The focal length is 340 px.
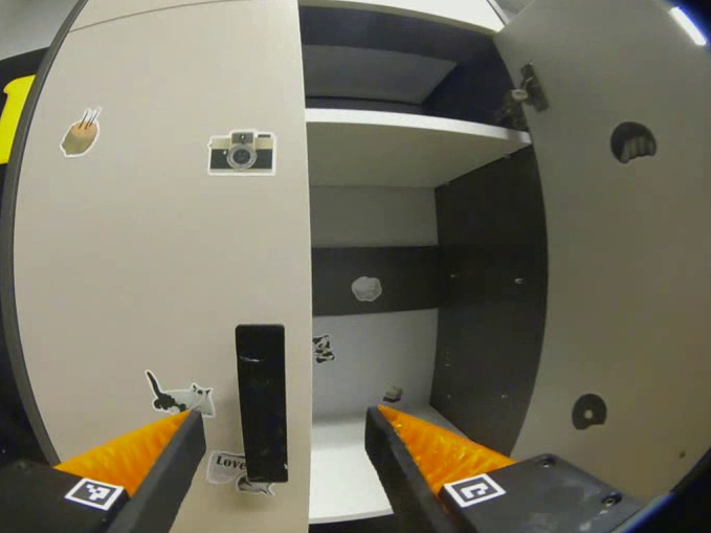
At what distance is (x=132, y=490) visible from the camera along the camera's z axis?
0.064 metres

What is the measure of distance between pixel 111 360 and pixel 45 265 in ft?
0.340

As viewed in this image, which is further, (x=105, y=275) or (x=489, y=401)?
(x=489, y=401)

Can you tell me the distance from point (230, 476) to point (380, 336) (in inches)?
15.02

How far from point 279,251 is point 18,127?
11.22 inches

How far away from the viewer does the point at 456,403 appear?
0.493m

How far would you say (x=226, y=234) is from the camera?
21.7 centimetres

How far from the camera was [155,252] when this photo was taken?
0.204m

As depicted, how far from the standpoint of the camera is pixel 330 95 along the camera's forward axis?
0.509 metres

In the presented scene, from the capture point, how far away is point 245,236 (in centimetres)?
22.0

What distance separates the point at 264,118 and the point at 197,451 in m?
0.249

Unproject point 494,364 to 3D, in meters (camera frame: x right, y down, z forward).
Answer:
(0.193, 0.147, 0.407)

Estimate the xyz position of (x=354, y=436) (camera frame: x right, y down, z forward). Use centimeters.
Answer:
(1.2, 30.4, 47.1)

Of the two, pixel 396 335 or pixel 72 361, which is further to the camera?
pixel 396 335

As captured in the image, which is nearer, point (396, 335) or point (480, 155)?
point (480, 155)

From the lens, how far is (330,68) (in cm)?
41.2

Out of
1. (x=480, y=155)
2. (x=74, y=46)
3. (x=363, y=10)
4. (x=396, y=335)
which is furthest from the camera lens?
(x=396, y=335)

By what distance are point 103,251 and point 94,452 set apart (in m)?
0.175

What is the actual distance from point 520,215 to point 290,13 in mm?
342

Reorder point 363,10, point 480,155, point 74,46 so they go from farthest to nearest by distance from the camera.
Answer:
point 480,155
point 363,10
point 74,46

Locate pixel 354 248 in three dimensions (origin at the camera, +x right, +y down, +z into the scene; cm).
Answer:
(-0.1, -3.3, 54.9)

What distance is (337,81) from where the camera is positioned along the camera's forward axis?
1.498ft

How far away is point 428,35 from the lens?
0.313m
